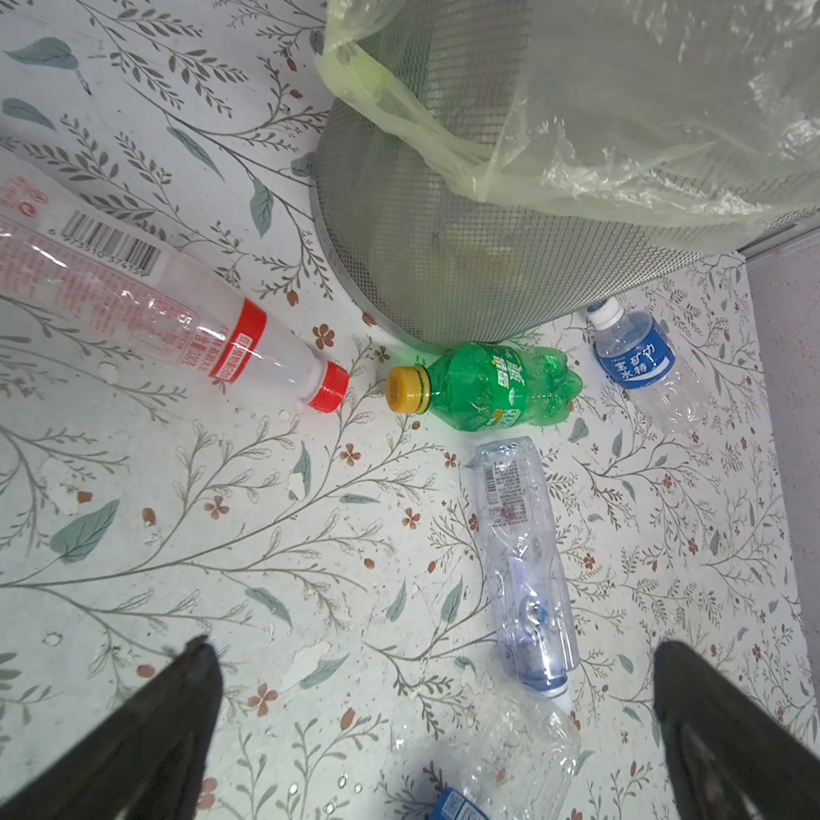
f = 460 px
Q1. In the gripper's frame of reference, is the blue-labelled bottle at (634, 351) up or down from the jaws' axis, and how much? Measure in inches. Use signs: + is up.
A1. -2.7

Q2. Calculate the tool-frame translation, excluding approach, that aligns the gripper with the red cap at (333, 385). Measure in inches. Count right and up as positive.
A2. (-2.8, -1.2)

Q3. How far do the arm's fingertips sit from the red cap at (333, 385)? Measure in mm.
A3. 213

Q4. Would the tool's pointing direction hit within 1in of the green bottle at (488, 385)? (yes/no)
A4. no

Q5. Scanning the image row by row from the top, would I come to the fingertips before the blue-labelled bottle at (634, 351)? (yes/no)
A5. no

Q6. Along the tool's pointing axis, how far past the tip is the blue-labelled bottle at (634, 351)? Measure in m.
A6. 0.356

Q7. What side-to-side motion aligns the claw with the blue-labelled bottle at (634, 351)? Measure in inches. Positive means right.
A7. +7.0

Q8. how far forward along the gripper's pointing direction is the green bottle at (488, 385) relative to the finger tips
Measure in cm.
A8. 23.0

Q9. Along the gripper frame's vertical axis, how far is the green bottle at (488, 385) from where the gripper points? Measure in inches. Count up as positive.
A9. -1.8

